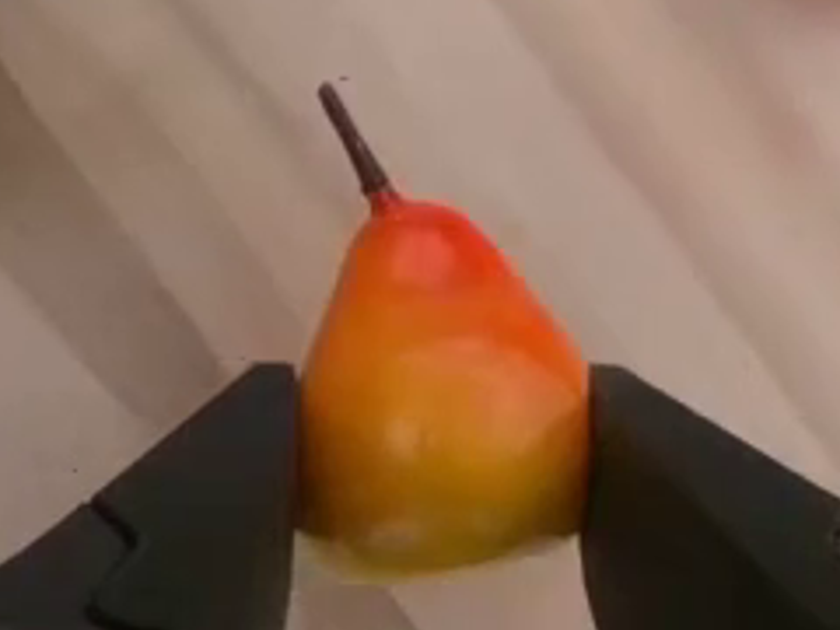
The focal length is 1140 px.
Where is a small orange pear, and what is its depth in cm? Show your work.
Pixel: (439, 390)
Edges: (320, 330), (561, 330)
Size in the image = 561 - 320 = 241 px
Actual size ~ 2.3 cm
Distance from the camera = focal length * actual size / size in the image = 1140 * 2.3 / 241 = 10.9 cm
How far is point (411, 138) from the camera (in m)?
0.167
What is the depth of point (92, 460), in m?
0.159
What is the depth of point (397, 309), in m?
0.109
